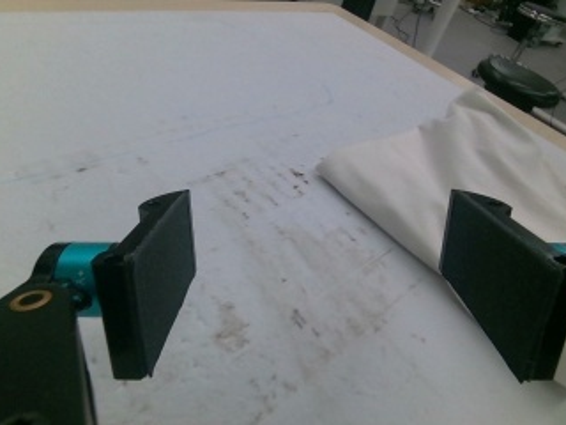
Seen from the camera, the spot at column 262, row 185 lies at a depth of 23 cm.
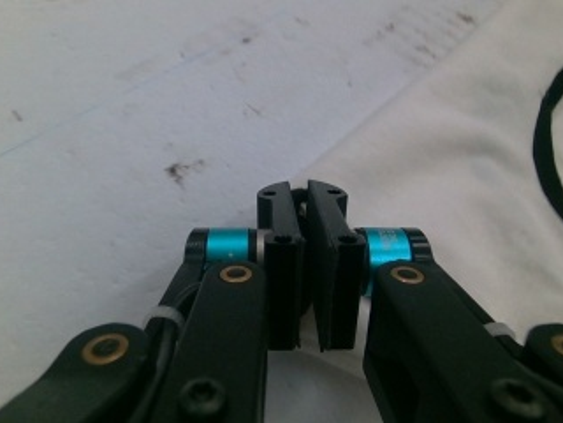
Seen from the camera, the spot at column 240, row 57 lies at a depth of 16 cm.
